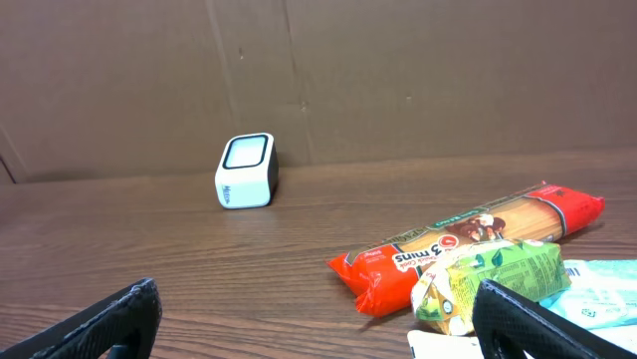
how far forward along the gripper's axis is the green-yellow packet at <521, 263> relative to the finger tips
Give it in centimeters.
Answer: Roughly 14.5 centimeters
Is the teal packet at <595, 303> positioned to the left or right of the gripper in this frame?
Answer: Right
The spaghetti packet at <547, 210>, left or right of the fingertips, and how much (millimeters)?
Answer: Right by 255 millimeters
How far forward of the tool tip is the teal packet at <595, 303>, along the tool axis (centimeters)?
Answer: Roughly 12.8 centimeters
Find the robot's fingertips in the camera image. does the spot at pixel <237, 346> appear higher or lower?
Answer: Lower
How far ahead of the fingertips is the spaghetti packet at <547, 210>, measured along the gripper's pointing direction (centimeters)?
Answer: Roughly 23.6 centimeters
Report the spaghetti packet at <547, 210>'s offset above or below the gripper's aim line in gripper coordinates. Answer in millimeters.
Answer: Down by 108 millimeters
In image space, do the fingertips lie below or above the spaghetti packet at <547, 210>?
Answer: Below
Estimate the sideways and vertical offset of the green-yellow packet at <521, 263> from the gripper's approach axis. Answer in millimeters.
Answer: Right by 172 millimeters, down by 107 millimeters
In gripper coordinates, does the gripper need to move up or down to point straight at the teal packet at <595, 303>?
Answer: Down
